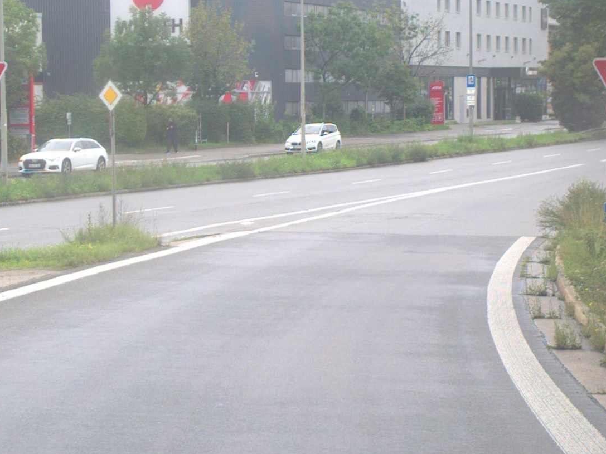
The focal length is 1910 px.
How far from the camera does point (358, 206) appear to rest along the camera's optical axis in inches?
1898

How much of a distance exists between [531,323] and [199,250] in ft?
43.6

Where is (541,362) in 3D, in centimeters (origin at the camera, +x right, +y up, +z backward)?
(202, -114, -1632)

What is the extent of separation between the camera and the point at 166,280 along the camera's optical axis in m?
25.3

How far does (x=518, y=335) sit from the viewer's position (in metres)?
18.8

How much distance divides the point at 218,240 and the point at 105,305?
45.0ft

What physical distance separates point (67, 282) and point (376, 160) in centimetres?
5056

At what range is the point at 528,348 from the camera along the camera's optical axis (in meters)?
17.5

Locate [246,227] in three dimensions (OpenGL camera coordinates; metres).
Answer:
(-1.21, 0.00, -40.68)

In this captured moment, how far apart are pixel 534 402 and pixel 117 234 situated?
20459 millimetres

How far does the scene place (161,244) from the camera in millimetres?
33050

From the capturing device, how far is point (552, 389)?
564 inches

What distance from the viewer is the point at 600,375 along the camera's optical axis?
50.4 ft

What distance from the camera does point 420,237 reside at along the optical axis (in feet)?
121

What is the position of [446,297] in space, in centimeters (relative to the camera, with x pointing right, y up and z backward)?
(176, -86, -2354)

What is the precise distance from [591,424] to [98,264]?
16.7m

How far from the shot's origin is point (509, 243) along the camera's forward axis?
35415 millimetres

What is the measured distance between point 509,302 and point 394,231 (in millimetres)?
15753
